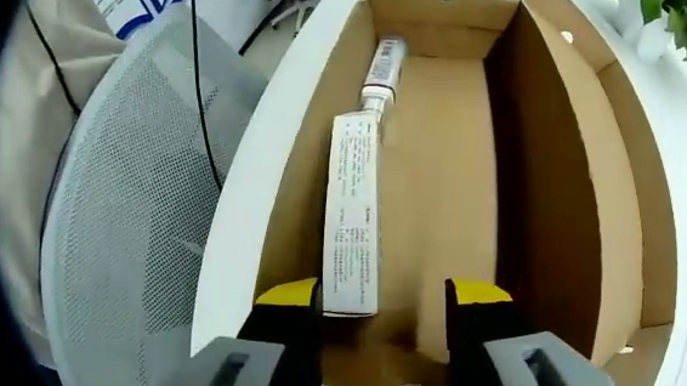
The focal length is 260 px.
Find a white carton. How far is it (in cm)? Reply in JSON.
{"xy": [351, 231], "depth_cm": 12.6}
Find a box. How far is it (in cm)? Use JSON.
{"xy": [523, 174], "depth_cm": 17.6}
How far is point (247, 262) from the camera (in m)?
0.19
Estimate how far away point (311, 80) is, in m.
0.27
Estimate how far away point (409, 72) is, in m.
0.26
